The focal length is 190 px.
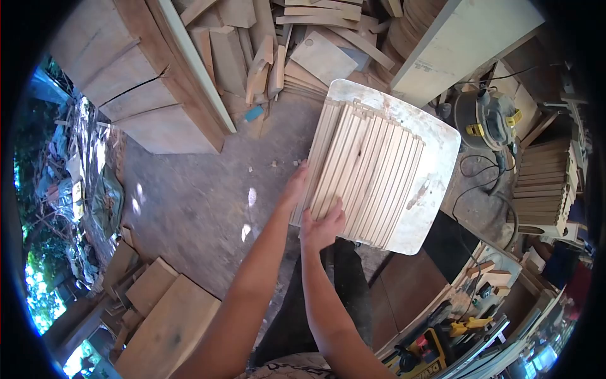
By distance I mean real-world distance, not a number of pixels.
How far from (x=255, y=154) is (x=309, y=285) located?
0.82 metres

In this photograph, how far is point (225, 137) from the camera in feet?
3.38

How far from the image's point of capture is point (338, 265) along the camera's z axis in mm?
857

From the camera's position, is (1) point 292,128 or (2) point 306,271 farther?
(1) point 292,128

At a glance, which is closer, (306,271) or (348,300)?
(306,271)

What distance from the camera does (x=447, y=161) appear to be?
540 millimetres

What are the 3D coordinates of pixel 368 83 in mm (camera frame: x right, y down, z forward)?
(338, -614, 863)

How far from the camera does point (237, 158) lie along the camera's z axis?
3.508ft

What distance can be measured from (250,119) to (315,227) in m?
0.77

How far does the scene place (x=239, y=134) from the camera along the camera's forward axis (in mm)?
1022

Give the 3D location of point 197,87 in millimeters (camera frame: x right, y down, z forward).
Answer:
(-474, -489, 655)

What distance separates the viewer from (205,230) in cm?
125.1

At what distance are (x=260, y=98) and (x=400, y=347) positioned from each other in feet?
4.37

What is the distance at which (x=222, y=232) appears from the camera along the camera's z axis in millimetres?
1225

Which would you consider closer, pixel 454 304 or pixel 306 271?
pixel 306 271

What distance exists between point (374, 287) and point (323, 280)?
0.84 m

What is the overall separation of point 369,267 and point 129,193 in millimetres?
2235

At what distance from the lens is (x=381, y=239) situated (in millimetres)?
630

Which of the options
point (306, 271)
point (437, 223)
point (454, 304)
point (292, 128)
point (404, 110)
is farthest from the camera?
point (292, 128)

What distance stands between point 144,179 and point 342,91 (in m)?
1.68

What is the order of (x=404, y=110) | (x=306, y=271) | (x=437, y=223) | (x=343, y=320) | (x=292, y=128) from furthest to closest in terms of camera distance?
(x=292, y=128)
(x=437, y=223)
(x=404, y=110)
(x=306, y=271)
(x=343, y=320)

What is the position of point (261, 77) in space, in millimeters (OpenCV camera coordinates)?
(-196, -538, 729)

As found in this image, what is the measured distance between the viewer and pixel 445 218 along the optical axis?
711mm
